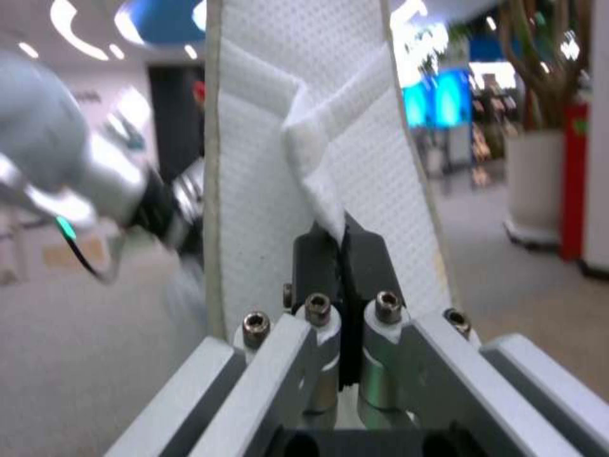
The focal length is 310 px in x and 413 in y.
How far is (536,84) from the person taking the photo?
163.1 centimetres

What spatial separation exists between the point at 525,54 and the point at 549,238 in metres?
0.757

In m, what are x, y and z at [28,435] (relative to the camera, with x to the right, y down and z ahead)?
(-0.759, 0.424, 0.842)

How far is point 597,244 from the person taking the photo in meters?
1.205

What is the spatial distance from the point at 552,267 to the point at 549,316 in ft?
1.612

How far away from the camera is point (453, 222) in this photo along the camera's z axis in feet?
8.032

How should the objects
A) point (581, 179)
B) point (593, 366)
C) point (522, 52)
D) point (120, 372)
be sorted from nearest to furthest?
point (593, 366) < point (120, 372) < point (581, 179) < point (522, 52)

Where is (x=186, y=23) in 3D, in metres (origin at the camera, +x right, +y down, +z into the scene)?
(-2.049, -2.676, 5.260)

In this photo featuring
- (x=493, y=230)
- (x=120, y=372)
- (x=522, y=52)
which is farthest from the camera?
(x=493, y=230)

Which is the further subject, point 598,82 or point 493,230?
point 493,230

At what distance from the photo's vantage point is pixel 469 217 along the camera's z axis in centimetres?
252.2

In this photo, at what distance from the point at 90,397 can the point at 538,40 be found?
2.337m

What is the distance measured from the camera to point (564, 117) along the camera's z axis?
1399 mm

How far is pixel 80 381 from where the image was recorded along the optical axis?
1.050m

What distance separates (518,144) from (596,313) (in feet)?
2.713

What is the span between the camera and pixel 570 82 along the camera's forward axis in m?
1.531

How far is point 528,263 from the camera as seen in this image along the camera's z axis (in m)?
1.486

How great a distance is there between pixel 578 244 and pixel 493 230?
2.323 ft

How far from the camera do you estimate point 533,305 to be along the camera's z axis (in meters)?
1.106

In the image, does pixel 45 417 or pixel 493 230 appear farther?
pixel 493 230

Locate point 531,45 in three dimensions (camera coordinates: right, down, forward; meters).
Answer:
(1.221, -0.745, 1.626)

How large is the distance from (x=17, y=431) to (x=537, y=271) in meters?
1.962

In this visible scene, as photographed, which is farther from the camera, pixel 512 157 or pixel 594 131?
pixel 512 157
